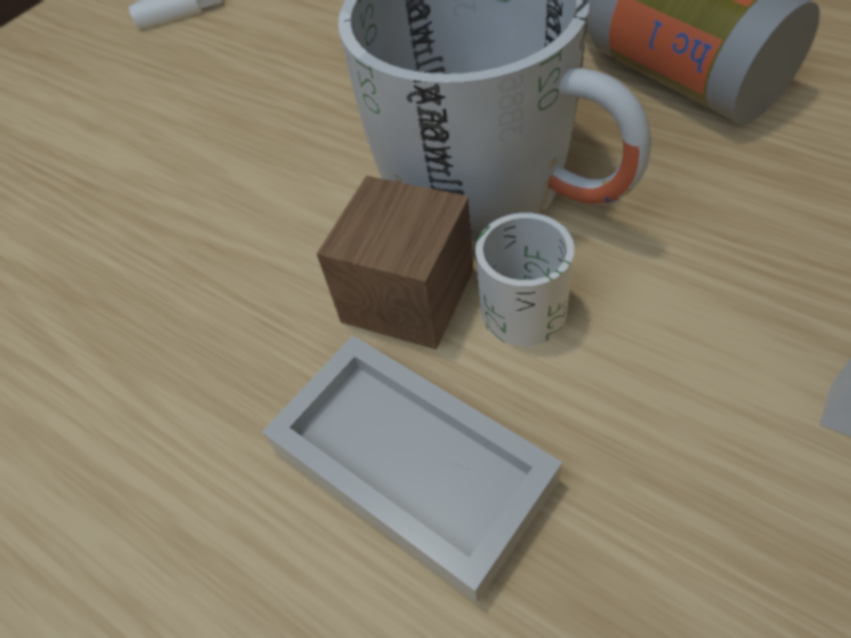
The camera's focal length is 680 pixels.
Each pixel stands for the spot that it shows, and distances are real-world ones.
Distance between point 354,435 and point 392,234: 7 cm
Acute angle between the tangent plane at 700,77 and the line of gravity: 2 deg
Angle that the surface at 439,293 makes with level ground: 90 deg
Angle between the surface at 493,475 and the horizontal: 0 deg
